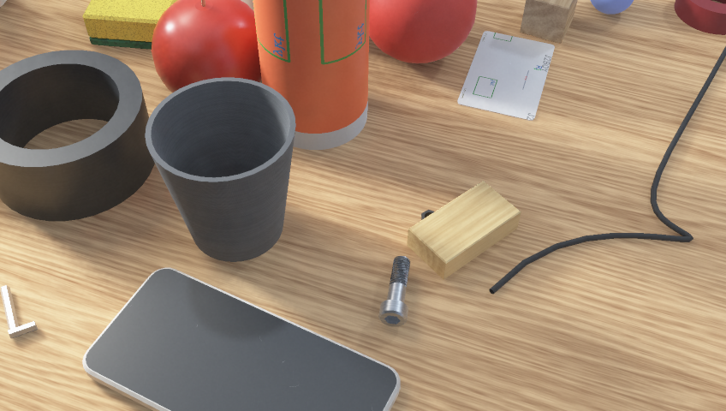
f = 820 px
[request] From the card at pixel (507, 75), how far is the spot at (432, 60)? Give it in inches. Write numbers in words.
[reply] Two inches.
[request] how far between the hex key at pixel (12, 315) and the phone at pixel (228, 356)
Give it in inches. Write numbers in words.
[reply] Five inches.
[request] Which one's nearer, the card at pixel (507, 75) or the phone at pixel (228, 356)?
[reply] The phone.
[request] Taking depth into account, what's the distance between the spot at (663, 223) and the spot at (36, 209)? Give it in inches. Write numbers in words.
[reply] Fifteen inches.
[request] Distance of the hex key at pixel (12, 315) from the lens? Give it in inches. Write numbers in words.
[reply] Seventeen inches.
